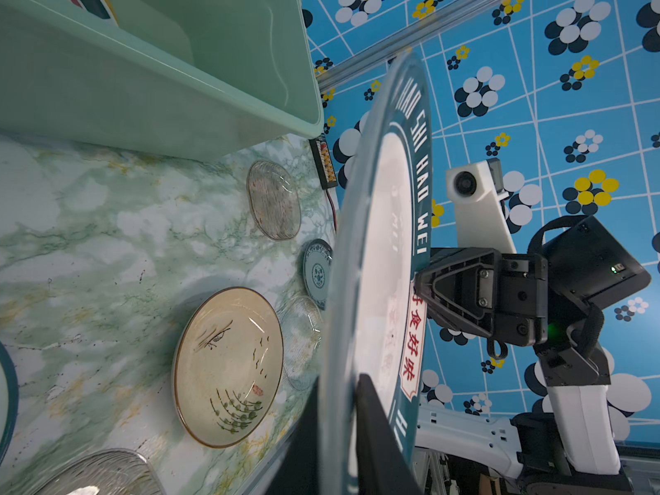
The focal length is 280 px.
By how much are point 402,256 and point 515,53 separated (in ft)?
2.432

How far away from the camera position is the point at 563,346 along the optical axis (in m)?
0.268

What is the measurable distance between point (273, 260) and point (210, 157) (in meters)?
0.201

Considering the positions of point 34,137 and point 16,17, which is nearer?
point 16,17

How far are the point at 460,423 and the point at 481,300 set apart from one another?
328 millimetres

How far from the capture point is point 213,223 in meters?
0.417

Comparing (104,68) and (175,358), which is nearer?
(104,68)

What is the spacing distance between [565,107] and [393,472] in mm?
814

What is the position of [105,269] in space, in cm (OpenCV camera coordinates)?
(-22.7, 1.9, 29.3)

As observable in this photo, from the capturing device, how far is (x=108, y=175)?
305mm

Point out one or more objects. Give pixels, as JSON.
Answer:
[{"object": "smoky glass plate", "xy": [273, 199]}]

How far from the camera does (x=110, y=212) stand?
0.303m

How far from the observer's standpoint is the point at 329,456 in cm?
6.6

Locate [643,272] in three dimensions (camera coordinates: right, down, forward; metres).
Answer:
(0.268, 0.021, 0.226)

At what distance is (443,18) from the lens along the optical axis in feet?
2.141

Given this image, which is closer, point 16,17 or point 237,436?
point 16,17

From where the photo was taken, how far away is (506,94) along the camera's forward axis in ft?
2.076

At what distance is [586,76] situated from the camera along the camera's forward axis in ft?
1.841
